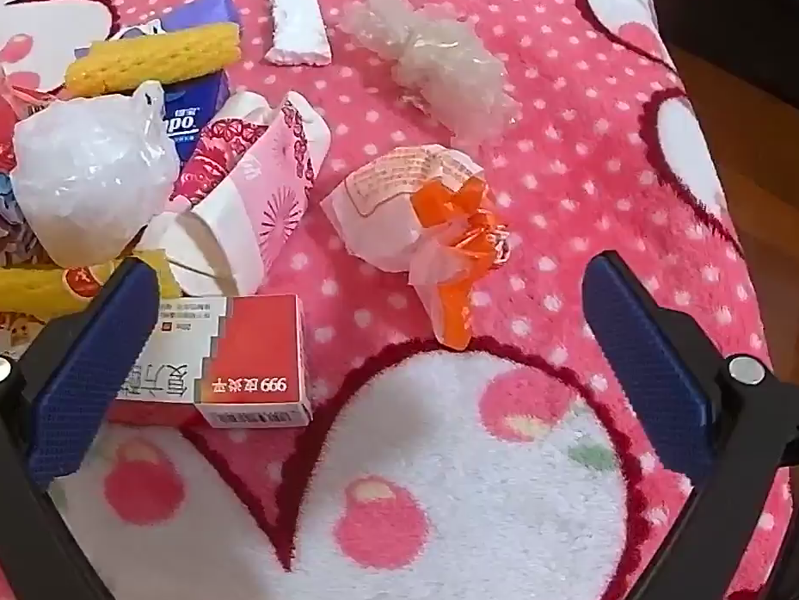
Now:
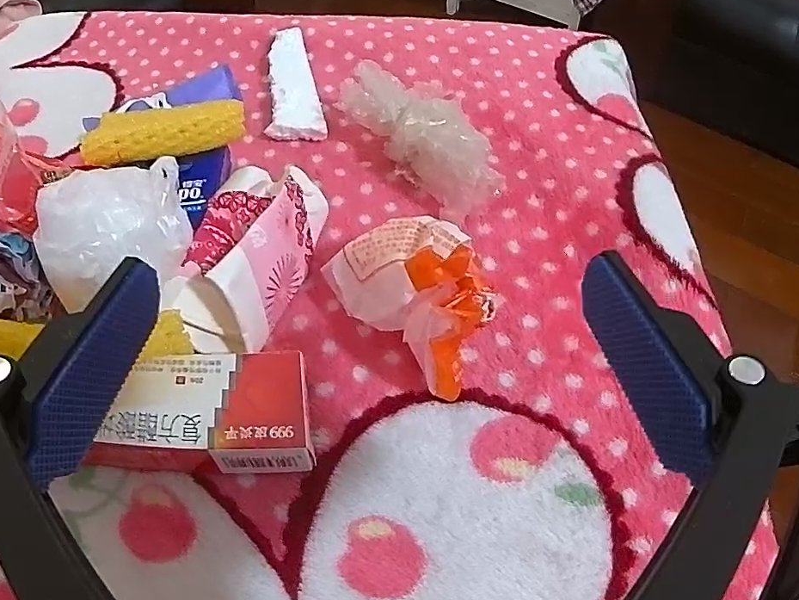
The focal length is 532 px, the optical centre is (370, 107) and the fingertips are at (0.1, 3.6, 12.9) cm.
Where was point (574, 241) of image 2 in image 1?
[595, 177]
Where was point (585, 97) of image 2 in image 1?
[606, 25]
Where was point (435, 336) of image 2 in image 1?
[443, 279]
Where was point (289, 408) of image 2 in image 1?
[282, 359]
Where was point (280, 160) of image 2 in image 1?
[281, 86]
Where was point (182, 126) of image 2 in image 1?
[173, 51]
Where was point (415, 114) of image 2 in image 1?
[425, 36]
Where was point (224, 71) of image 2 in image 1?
out of view
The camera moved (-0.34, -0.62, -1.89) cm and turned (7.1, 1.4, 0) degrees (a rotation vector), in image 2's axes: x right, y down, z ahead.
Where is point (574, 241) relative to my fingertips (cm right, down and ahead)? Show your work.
Same point in image 1: (595, 177)
Lens distortion: too large to triangulate
Estimated depth ≈ 24.5 cm
Right of the camera ≈ 10.2 cm
Down from the camera ≈ 6.7 cm
From the fingertips = (right, down, depth) - fingertips = (10.2, 6.7, 24.5) - (0.1, 3.6, 12.9) = (10.1, 3.1, 11.6) cm
Between the fingers? no
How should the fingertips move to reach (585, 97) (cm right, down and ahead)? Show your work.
Same point in image 1: (606, 25)
Lens distortion: too large to triangulate
Estimated depth ≈ 32.2 cm
Right of the camera ≈ 13.8 cm
Down from the camera ≈ -0.6 cm
From the fingertips = (right, down, depth) - fingertips = (13.8, -0.6, 32.2) - (0.1, 3.6, 12.9) = (13.7, -4.2, 19.3) cm
Between the fingers? no
